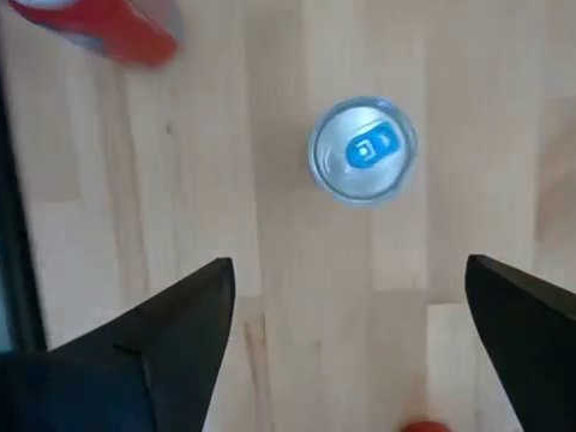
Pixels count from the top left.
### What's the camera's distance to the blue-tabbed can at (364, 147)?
0.179 meters.

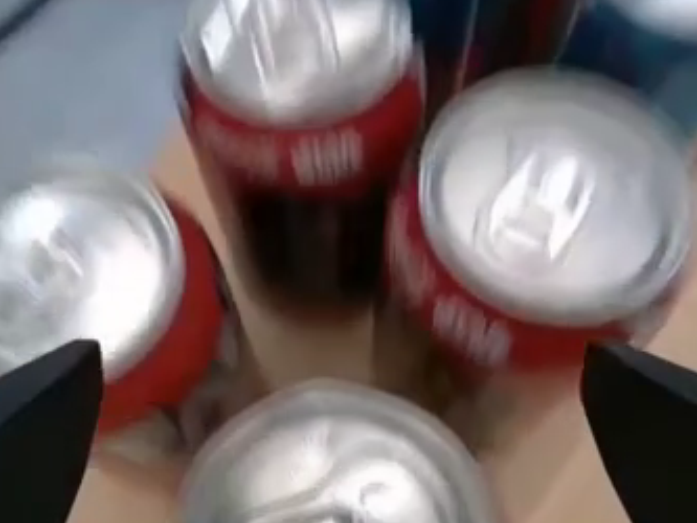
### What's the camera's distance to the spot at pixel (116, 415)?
0.144 meters.

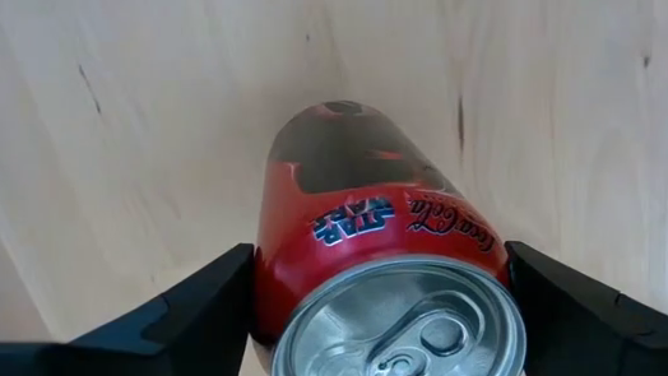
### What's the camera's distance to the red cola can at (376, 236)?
0.077 meters.

